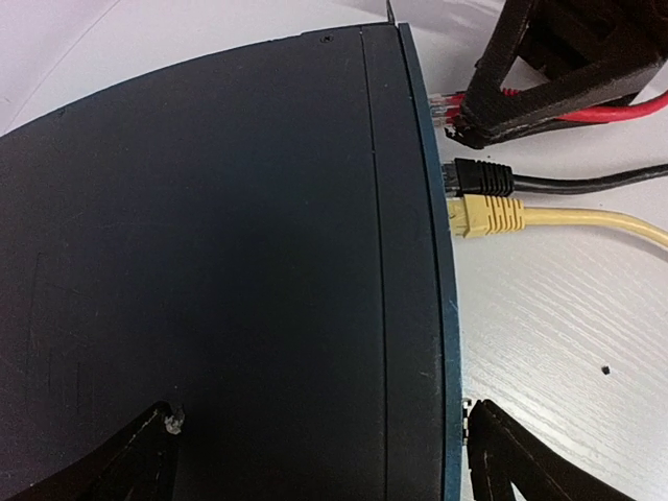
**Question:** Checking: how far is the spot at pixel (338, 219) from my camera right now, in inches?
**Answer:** The camera is 4.3in from the spot at pixel (338, 219).

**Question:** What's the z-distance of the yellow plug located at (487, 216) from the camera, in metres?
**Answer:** Approximately 0.123m.

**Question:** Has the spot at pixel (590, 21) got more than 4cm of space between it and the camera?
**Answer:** Yes

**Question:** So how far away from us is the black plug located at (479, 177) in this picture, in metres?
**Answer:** I'd estimate 0.127m.

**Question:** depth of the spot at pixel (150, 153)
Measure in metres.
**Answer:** 0.131m from the camera.

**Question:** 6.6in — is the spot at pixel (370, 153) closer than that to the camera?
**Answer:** Yes

